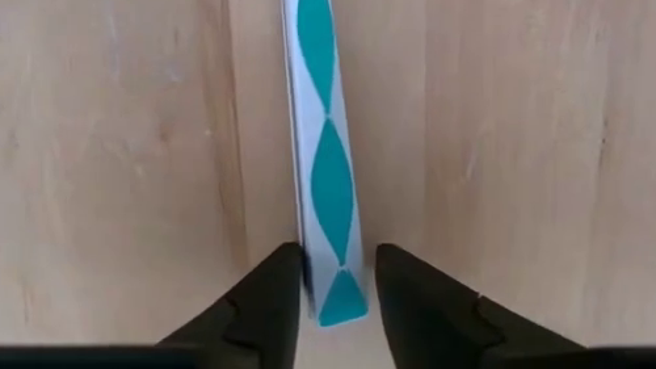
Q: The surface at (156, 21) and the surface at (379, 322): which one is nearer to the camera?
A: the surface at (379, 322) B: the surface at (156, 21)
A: B: the surface at (156, 21)
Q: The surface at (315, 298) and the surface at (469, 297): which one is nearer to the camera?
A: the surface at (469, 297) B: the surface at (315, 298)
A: A: the surface at (469, 297)
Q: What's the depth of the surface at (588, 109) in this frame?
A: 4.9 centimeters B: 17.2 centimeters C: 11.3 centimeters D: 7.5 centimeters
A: C: 11.3 centimeters
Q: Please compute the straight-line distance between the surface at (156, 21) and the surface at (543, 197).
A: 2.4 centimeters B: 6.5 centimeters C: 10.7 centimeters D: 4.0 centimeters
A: C: 10.7 centimeters
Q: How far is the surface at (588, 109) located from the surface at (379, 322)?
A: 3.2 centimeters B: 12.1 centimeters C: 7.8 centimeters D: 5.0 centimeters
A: C: 7.8 centimeters
